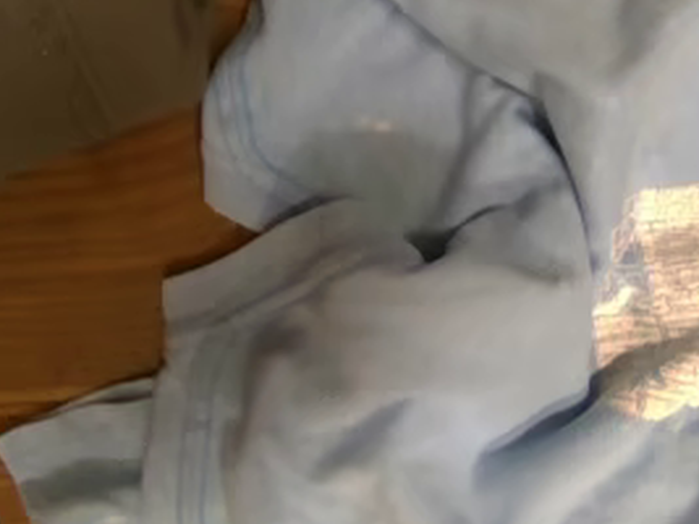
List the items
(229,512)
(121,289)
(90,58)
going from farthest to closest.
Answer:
1. (229,512)
2. (121,289)
3. (90,58)

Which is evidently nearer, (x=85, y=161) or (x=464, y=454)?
(x=85, y=161)

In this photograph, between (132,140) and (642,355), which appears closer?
(132,140)

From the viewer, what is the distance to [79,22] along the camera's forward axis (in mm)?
219

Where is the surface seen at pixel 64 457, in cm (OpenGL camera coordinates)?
(-9.9, -6.8, -30.5)

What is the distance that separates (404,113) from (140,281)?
0.341ft

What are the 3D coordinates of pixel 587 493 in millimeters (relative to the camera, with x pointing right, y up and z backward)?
(89, -86, -314)

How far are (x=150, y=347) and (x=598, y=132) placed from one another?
6.58 inches

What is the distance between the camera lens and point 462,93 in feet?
0.889

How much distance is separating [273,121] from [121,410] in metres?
0.114

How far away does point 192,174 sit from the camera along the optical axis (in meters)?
0.278

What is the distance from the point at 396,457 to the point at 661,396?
98mm

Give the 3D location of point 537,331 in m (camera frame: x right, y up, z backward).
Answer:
(0.066, -0.024, -0.294)

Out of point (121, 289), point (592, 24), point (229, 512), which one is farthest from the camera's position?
point (229, 512)

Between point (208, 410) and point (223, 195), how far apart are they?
0.250 feet

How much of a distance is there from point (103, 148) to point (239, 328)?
73 mm

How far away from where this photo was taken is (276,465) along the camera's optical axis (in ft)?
1.008

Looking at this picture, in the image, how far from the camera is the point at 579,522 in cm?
31.8

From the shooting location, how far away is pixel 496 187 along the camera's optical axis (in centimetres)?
28.0

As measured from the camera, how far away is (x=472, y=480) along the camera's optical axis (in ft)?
1.022

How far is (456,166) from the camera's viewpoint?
278 mm

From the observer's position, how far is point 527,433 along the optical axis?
1.005 feet

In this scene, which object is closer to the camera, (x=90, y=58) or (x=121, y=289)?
(x=90, y=58)
